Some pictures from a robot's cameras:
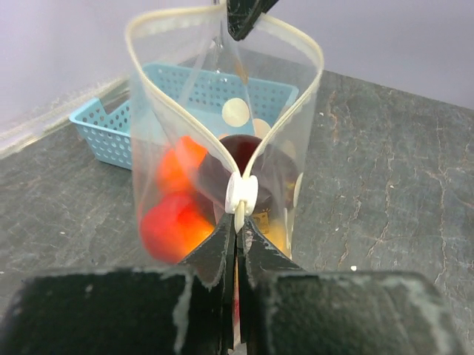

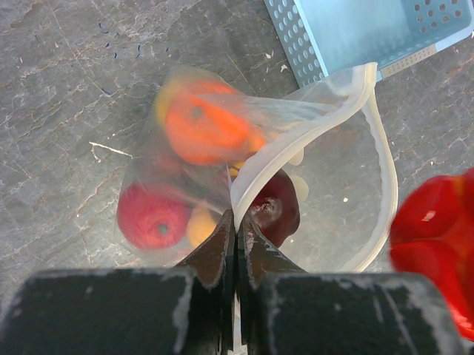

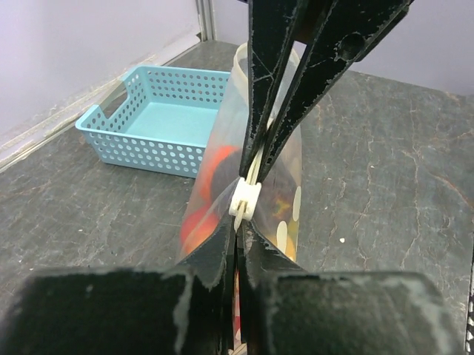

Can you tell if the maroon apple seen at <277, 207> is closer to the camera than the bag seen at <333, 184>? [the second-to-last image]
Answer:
yes
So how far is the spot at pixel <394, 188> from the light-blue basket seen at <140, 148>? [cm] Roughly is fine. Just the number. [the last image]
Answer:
39
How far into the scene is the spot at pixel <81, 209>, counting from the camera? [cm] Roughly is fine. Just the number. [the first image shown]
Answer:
40
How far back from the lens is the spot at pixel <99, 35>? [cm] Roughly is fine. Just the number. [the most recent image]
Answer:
61
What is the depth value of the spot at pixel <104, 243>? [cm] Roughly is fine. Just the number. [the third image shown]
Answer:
40
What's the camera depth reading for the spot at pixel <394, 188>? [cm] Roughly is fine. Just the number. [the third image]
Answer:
44
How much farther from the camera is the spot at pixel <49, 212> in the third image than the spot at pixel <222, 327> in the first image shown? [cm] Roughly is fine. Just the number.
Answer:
38
